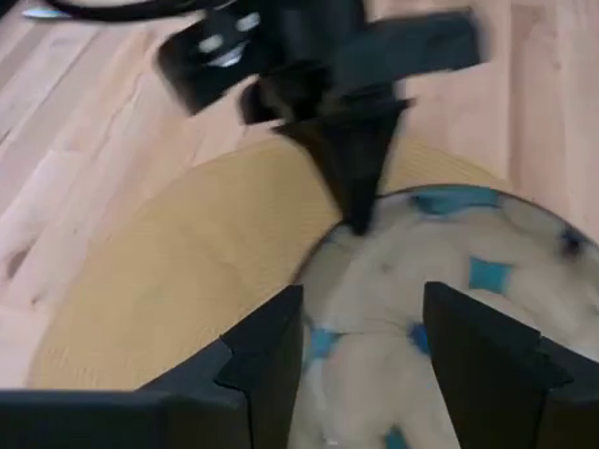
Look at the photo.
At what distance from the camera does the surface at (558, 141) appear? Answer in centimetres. Approximately 33 centimetres.
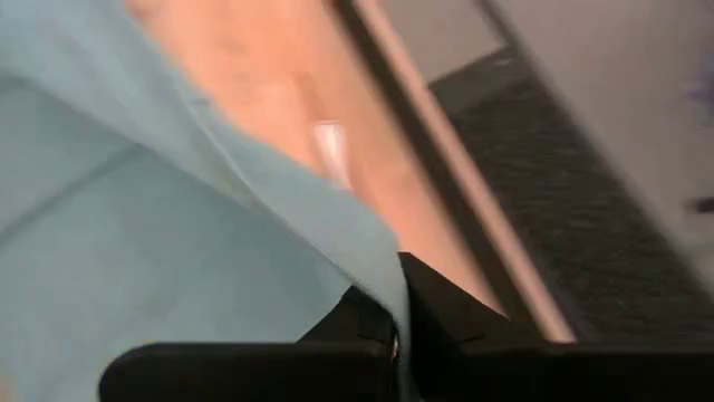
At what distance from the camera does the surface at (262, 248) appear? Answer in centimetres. Approximately 28 centimetres.
